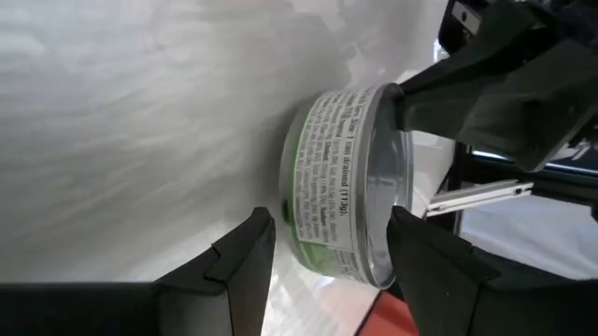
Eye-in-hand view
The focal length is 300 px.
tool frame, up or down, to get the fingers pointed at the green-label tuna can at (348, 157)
up
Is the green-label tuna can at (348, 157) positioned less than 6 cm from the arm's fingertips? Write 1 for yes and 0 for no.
1
